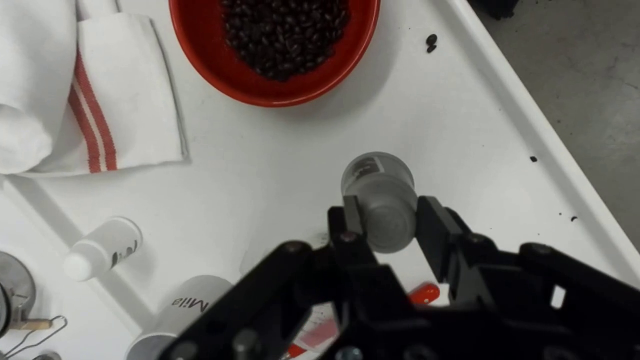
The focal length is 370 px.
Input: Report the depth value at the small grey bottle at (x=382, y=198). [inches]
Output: Estimated at 6.4 inches.
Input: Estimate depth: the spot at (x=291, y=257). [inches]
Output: It's about 4.5 inches away.
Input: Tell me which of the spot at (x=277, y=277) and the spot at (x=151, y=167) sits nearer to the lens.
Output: It looks like the spot at (x=277, y=277) is nearer.
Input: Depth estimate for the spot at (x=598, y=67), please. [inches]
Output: Approximately 39.4 inches.
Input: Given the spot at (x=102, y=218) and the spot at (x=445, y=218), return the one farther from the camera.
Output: The spot at (x=102, y=218) is further away.
